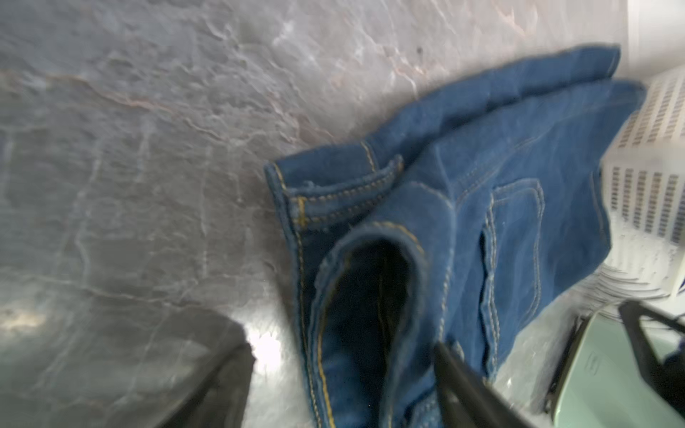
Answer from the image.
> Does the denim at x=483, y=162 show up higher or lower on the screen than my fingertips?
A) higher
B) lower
A)
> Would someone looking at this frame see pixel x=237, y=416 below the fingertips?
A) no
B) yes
B)
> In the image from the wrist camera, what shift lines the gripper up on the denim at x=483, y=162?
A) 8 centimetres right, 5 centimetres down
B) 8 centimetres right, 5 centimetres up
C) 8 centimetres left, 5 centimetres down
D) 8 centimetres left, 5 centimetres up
B)
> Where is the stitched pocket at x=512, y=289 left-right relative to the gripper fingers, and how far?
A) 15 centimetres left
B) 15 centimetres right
B)
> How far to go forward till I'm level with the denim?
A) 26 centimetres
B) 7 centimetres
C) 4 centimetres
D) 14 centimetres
B)
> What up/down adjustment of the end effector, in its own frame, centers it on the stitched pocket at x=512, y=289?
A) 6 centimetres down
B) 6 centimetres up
A)
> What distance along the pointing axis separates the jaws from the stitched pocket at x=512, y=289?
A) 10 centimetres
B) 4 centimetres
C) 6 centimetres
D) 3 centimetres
A)
